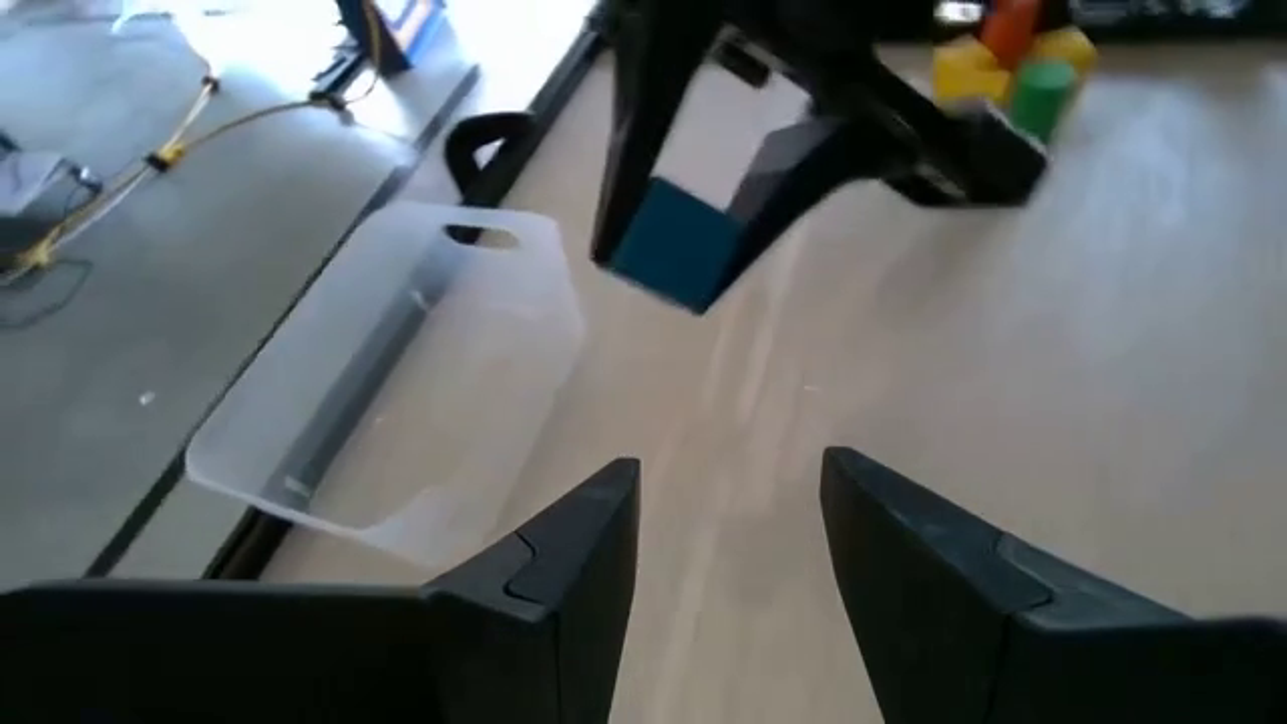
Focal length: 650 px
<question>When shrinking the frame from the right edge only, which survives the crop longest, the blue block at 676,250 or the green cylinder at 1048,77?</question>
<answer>the blue block</answer>
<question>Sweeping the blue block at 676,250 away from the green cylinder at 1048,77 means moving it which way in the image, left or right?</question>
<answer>left</answer>
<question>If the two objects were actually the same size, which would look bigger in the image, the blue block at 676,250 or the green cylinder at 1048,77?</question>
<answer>the blue block</answer>
